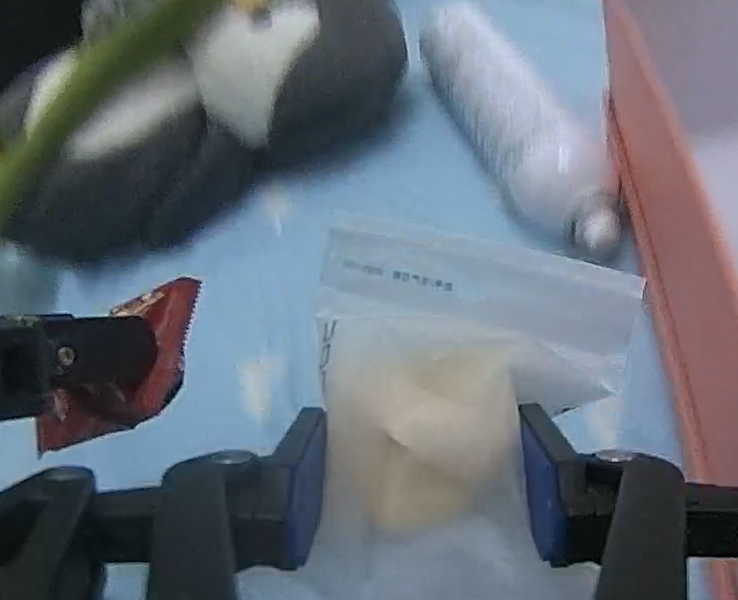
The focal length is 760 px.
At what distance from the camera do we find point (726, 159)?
1.358ft

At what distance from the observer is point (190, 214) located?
46.1 cm

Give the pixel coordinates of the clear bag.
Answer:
[425, 430]

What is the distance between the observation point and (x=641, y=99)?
0.313 metres

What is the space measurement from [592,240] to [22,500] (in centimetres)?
32.8

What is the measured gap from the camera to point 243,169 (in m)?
0.475

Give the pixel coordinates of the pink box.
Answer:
(670, 266)

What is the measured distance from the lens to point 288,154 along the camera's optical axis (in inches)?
18.79

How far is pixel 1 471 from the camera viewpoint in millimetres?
374

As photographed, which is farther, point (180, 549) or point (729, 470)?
point (729, 470)

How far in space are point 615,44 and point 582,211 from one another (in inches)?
3.57

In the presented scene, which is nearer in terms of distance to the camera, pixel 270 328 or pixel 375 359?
pixel 375 359

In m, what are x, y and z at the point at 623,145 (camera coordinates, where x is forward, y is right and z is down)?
(0.391, 0.138, -0.083)

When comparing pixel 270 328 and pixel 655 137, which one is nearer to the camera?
pixel 655 137

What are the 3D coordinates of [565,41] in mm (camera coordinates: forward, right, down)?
(532, 146, -193)

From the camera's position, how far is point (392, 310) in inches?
6.53

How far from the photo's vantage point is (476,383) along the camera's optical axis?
0.144m

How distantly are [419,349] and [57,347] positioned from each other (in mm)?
86

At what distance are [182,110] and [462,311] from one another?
1.128 feet
